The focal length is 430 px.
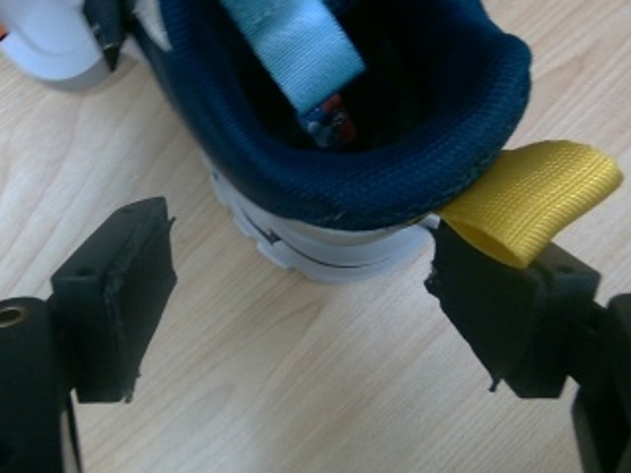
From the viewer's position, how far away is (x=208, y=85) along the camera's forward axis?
0.278ft

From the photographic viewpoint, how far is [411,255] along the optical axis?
0.174m

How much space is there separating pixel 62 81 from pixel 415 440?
19.5 cm

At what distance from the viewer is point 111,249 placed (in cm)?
7.7

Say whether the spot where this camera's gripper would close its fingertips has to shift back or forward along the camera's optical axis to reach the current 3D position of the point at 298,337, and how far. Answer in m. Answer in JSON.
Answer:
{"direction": "forward", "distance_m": 0.062}

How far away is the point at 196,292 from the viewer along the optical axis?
16.6 cm

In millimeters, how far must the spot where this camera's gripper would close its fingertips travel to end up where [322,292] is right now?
69

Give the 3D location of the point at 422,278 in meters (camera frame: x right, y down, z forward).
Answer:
(0.042, 0.017, 0.175)

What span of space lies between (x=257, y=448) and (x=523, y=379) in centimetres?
12.0

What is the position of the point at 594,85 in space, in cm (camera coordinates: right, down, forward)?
(11.2, -6.1, 18.3)

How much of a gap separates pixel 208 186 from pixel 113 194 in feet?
0.124

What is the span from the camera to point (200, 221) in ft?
0.545

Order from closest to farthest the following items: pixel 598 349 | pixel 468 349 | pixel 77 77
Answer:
pixel 598 349, pixel 77 77, pixel 468 349

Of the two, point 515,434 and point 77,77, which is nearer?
point 77,77

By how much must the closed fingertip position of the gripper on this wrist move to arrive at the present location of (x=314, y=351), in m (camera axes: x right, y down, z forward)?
(0.005, 0.050, 0.062)

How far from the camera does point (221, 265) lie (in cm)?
16.7

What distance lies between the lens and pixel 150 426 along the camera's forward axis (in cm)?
16.3

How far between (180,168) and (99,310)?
10.6 cm

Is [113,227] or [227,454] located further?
[227,454]

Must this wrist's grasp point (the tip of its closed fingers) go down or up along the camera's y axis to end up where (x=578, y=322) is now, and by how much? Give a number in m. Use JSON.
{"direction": "down", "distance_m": 0.019}

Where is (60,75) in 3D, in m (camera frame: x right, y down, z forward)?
(-0.096, -0.060, 0.151)

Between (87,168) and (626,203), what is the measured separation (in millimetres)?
216

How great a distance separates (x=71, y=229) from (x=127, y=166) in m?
0.033

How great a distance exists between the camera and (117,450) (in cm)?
16.2

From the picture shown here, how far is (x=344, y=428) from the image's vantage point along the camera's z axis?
171 mm

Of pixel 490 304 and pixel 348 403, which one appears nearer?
pixel 490 304

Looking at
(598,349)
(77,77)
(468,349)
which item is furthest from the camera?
(468,349)
